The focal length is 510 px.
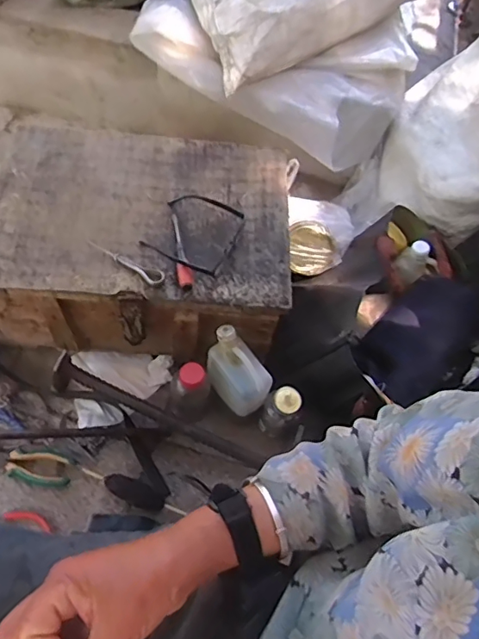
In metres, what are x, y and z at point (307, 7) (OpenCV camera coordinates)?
(0.127, -0.588, 0.954)

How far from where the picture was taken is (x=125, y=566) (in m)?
0.315

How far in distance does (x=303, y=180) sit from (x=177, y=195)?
1.314 ft

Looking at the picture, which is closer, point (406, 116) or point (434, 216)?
point (434, 216)

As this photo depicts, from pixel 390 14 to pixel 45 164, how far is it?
0.813 meters

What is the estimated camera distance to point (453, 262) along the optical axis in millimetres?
860

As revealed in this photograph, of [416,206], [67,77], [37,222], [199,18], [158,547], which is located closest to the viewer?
[158,547]

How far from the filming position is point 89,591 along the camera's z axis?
0.309 m

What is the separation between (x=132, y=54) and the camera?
42.23 inches

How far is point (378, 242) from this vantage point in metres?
0.913

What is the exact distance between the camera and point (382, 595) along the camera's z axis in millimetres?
276

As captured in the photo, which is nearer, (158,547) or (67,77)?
(158,547)

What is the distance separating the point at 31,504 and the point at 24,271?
1.228 feet

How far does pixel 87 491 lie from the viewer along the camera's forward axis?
836mm

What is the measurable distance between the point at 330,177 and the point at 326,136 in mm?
190

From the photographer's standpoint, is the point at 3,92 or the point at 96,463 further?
the point at 3,92

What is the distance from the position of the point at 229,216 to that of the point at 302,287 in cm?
21.2

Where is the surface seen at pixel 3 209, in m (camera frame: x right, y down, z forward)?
(-0.382, -0.178, 0.821)

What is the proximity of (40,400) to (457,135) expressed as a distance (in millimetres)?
881

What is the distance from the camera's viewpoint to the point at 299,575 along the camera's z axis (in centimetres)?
36.9

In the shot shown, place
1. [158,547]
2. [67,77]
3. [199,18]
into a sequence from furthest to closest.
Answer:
[67,77]
[199,18]
[158,547]

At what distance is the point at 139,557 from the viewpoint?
1.049 feet

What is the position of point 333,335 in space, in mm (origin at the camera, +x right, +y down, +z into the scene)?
(153, 26, 822)
